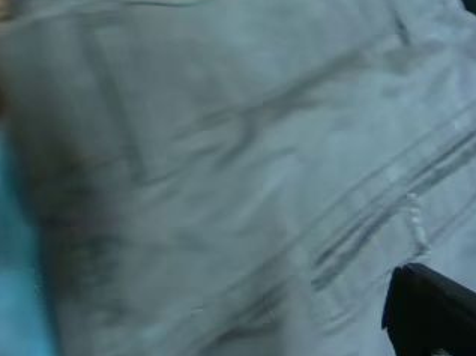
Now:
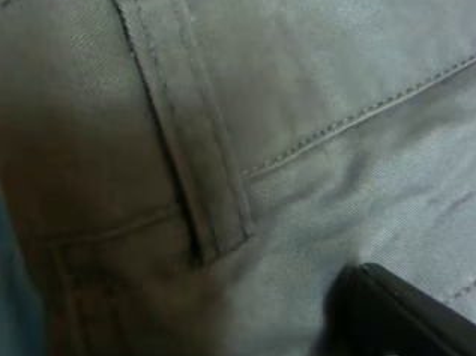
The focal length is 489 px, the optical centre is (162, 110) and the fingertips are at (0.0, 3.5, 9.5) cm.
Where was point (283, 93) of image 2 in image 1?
[195, 88]
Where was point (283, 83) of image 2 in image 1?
[194, 81]
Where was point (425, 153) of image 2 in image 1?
[290, 128]
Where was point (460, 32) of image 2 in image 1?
[315, 51]
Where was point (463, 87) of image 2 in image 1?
[313, 86]
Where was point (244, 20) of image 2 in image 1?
[169, 42]
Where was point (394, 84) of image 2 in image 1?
[269, 84]
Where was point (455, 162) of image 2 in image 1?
[310, 135]
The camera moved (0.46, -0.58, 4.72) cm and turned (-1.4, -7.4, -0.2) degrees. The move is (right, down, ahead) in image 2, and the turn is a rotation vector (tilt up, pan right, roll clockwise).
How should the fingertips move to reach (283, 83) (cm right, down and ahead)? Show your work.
Same point in image 1: (194, 81)
Lens distortion: small
With the camera's turn undone = (194, 81) rotated by (1.4, 7.4, 0.2) degrees = (259, 69)
Shift in x = 259 - 283 = -24 px
Pixels from centre = 259 - 162 = 97 px
Depth = (focal length × move right - pixels from centre × move ahead) / shift = (489 × 0.46 - 97 × 4.72) / (-24) = (224.94 - 457.84) / (-24) = -232.9 / (-24) = 9.7 cm
Right of the camera = (x - centre x) × depth / focal length = (283 - 162) × 9.7 / 489 = 2.4 cm
Down from the camera = (y - centre y) × depth / focal length = (83 - 110) × 9.7 / 489 = -0.5 cm
From the fingertips = (right, down, depth) - fingertips = (2.4, -0.5, 9.7) - (0.0, 3.5, 9.5) = (2.4, -4.0, 0.2) cm
If I closed now, would that point be between the fingertips? no
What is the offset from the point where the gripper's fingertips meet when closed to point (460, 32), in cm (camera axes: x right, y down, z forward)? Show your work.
Same point in image 1: (315, 51)
Lens distortion: small
With the camera's turn undone = (315, 51) rotated by (1.4, 7.4, 0.2) degrees = (389, 36)
Shift in x = 389 - 460 = -71 px
Pixels from centre = 389 - 162 = 227 px
Depth = (focal length × move right - pixels from centre × move ahead) / shift = (489 × 0.46 - 227 × 4.72) / (-71) = (224.94 - 1071.44) / (-71) = -846.5 / (-71) = 11.9 cm
Right of the camera = (x - centre x) × depth / focal length = (460 - 162) × 11.9 / 489 = 7.3 cm
Down from the camera = (y - centre y) × depth / focal length = (32 - 110) × 11.9 / 489 = -1.9 cm
From the fingertips = (right, down, depth) - fingertips = (7.3, -1.9, 11.9) - (0.0, 3.5, 9.5) = (7.3, -5.4, 2.4) cm
If I closed now, would that point be between the fingertips? no
